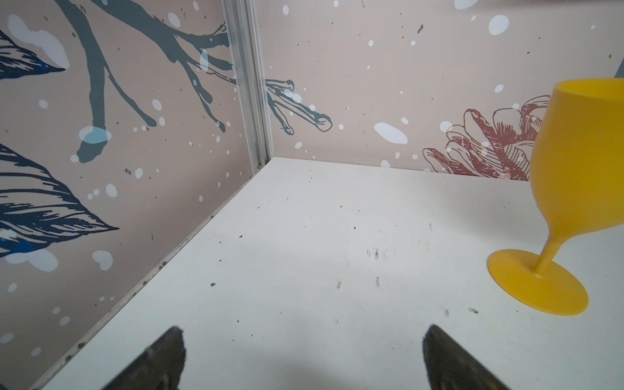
Pixel (219, 297) appears at a camera distance of 0.246 meters.
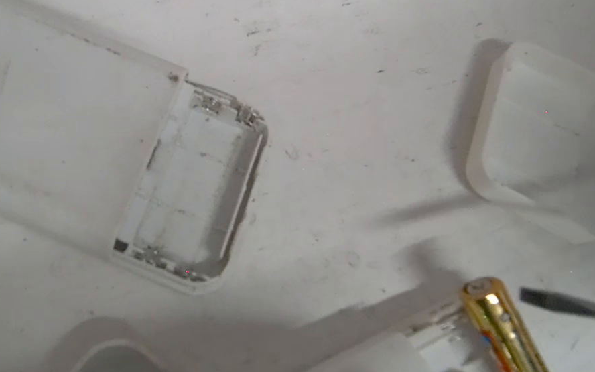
Pixel (149, 12) appears at a camera distance of 0.142 meters.
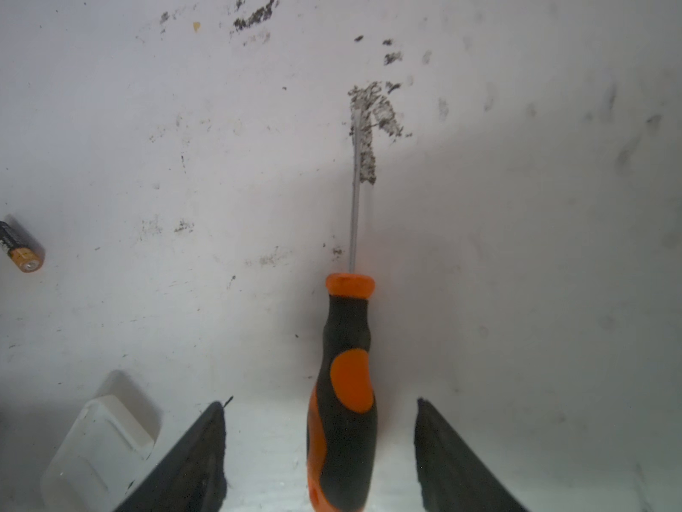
Pixel (95, 279) appears at a camera distance of 0.153 meters.
